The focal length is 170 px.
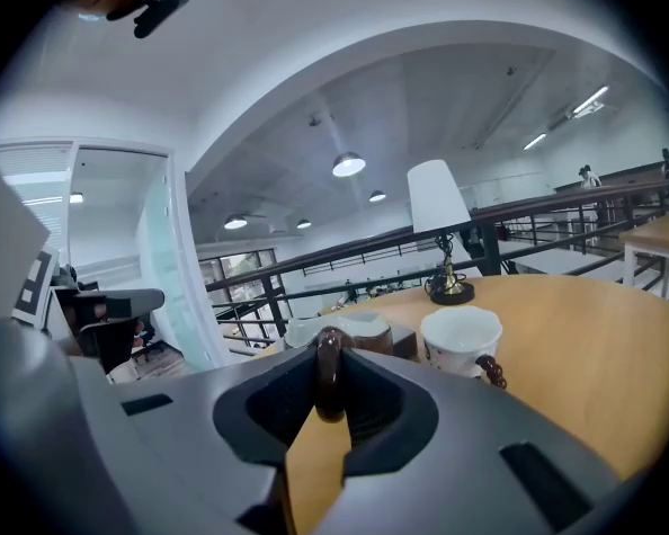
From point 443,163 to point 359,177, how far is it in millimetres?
5306

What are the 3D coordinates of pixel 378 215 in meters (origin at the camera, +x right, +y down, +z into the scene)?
(1.493, -1.738, 5.498)

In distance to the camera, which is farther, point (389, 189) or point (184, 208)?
point (389, 189)

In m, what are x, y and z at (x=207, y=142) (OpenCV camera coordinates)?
(-1.117, -1.110, 1.090)

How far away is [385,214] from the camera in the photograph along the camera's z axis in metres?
5.41

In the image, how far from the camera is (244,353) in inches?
61.54

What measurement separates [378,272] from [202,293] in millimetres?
5454

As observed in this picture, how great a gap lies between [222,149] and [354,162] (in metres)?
1.71

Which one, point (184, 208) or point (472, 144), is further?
point (472, 144)

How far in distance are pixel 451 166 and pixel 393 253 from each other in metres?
3.43

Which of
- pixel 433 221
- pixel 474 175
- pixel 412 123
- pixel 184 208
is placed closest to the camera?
pixel 433 221

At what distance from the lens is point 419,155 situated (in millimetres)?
4292

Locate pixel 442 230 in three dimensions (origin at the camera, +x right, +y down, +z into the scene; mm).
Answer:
(299, -103, 425)

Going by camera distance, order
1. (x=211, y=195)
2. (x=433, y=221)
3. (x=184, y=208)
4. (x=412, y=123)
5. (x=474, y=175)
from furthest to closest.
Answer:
(x=474, y=175) > (x=211, y=195) > (x=412, y=123) > (x=184, y=208) > (x=433, y=221)

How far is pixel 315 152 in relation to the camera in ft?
11.36

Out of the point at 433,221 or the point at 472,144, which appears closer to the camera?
the point at 433,221

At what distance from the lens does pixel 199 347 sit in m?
1.28

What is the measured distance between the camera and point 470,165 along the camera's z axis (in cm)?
396.9

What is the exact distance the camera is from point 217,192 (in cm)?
351.9

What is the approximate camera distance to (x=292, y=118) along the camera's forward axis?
7.665ft

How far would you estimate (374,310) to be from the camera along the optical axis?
541 millimetres

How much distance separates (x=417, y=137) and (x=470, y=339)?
5176 mm

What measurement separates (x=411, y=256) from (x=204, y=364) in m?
5.89
